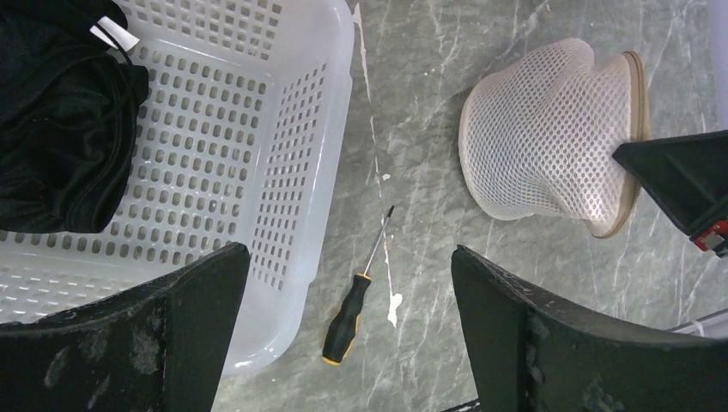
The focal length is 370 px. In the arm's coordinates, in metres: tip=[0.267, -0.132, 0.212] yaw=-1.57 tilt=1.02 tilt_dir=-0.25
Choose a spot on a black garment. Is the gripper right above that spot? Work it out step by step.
Black garment: pixel (60, 112)
Where the gripper would land: (298, 246)
Offset right in the image ≈ -0.152 m
Offset up in the image ≈ 0.088 m
Image right, in the arm's axes = (cos(yaw), sin(yaw)) = (cos(-1.57), sin(-1.57)) = (0.001, -1.000)
Image up, in the arm's axes = (-sin(yaw), cos(yaw)) = (1.000, 0.001)
Move = offset right · image right + offset up · image up = -0.152 · (0.001, -1.000) + 0.088 · (1.000, 0.001) = (0.088, 0.152) m
Target = tip + move = (0.267, -0.132) + (0.088, 0.152) = (0.355, 0.020) m
Length of the move = √(0.088² + 0.152²) = 0.176 m
Lined up (within 0.02 m)? 0.176 ≥ 0.02, so no
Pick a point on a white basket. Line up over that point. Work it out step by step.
White basket: pixel (301, 129)
Where the gripper would land: (298, 246)
Offset right in the image ≈ 0.006 m
Offset up in the image ≈ 0.085 m
Image right, in the arm's axes = (cos(yaw), sin(yaw)) = (cos(-1.57), sin(-1.57)) = (0.001, -1.000)
Image up, in the arm's axes = (-sin(yaw), cos(yaw)) = (1.000, 0.001)
Move = offset right · image right + offset up · image up = 0.006 · (0.001, -1.000) + 0.085 · (1.000, 0.001) = (0.085, -0.006) m
Target = tip + move = (0.267, -0.132) + (0.085, -0.006) = (0.352, -0.138) m
Length of the move = √(0.085² + (-0.006)²) = 0.085 m
Lined up to begin with (within 0.02 m)? 0.085 ≥ 0.02, so no
